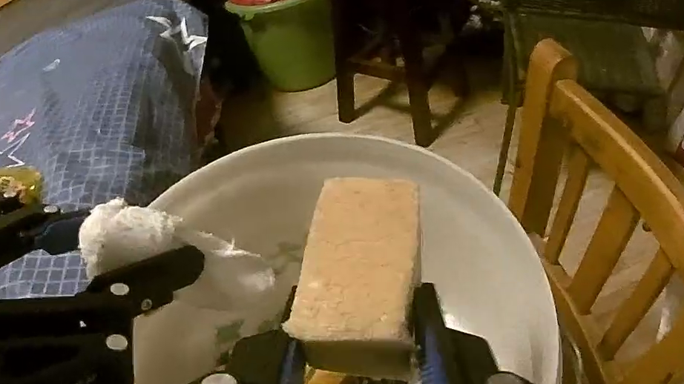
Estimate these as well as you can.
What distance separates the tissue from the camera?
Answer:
16.8 cm.
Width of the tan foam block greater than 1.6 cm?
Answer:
Yes.
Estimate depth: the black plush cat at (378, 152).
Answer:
I can't find the black plush cat in this picture.
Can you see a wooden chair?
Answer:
Yes.
